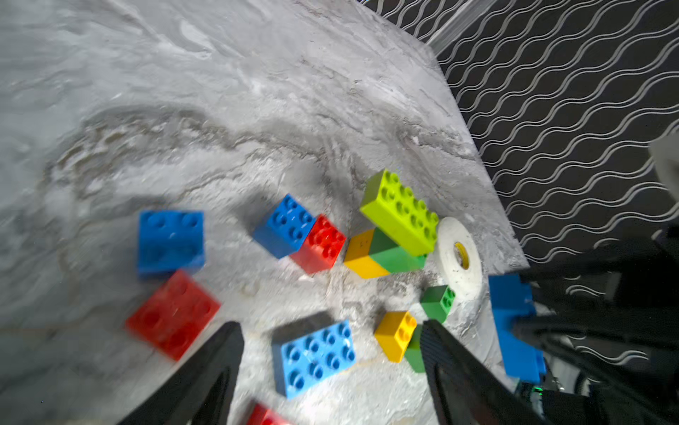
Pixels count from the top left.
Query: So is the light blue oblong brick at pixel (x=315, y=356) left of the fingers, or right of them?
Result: Left.
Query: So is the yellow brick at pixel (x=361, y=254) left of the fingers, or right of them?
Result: Right.
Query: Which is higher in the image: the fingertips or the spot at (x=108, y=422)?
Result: The fingertips.
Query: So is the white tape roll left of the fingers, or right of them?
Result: Right.
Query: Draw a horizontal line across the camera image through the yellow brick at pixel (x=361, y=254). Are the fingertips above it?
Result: No.
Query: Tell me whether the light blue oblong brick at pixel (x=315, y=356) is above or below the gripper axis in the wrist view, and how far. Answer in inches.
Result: 3.6 inches down.
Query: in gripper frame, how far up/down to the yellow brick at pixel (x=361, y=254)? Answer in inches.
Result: 2.3 inches down.
